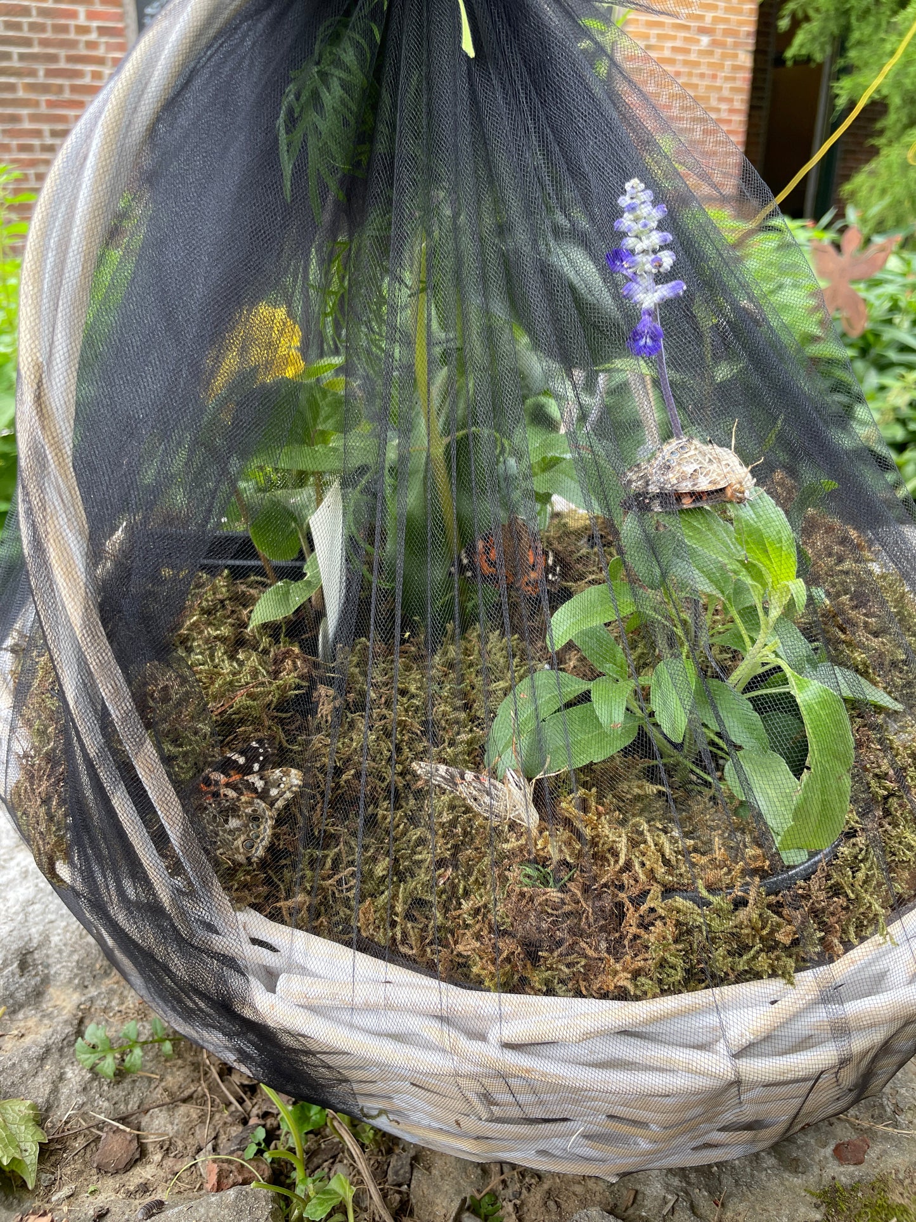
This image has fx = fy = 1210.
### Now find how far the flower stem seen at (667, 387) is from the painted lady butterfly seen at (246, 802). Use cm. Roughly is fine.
19

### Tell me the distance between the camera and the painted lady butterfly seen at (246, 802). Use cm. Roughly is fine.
39

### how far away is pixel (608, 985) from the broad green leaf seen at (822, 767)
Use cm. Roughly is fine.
9

